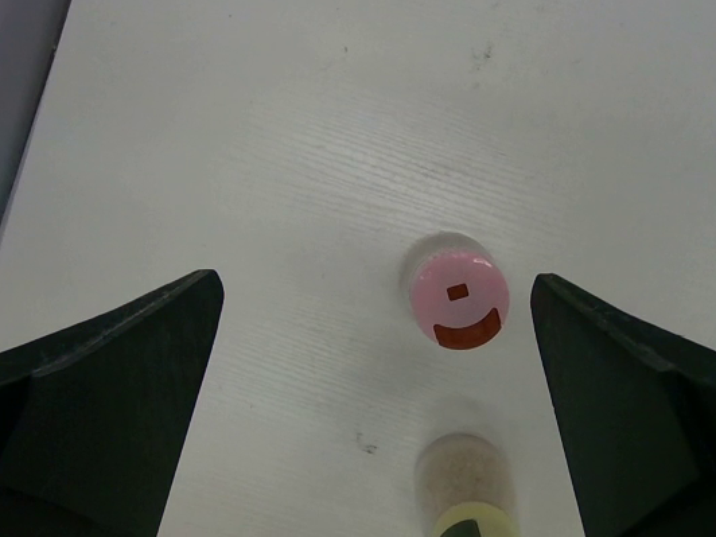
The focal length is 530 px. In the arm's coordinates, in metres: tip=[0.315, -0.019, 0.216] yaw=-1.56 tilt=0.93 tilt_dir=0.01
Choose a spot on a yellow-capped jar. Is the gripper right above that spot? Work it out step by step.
Yellow-capped jar: at (467, 499)
Where the gripper would land: (387, 264)
Offset right in the picture ≈ 0.044 m
Offset up in the picture ≈ -0.121 m
Picture right, in the arm's axes = (cos(yaw), sin(yaw)) = (cos(-1.56), sin(-1.56)) = (0.011, -1.000)
Picture up, in the arm's axes = (-sin(yaw), cos(yaw)) = (1.000, 0.011)
Move = offset right · picture right + offset up · picture up = 0.044 · (0.011, -1.000) + (-0.121) · (1.000, 0.011) = (-0.121, -0.045) m
Goal = tip + move = (0.315, -0.019) + (-0.121, -0.045) = (0.194, -0.064) m
Length of the move = √((-0.121)² + (-0.045)²) = 0.129 m
Lined up (within 0.02 m)? 0.129 ≥ 0.02, so no
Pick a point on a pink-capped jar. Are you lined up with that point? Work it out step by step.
Pink-capped jar: at (458, 294)
Where the gripper would land: (387, 264)
Offset right in the picture ≈ 0.034 m
Offset up in the picture ≈ -0.011 m
Picture right, in the arm's axes = (cos(yaw), sin(yaw)) = (cos(-1.56), sin(-1.56)) = (0.011, -1.000)
Picture up, in the arm's axes = (-sin(yaw), cos(yaw)) = (1.000, 0.011)
Move = offset right · picture right + offset up · picture up = 0.034 · (0.011, -1.000) + (-0.011) · (1.000, 0.011) = (-0.011, -0.034) m
Goal = tip + move = (0.315, -0.019) + (-0.011, -0.034) = (0.304, -0.053) m
Length of the move = √((-0.011)² + (-0.034)²) = 0.036 m
Lined up (within 0.02 m)? 0.036 ≥ 0.02, so no
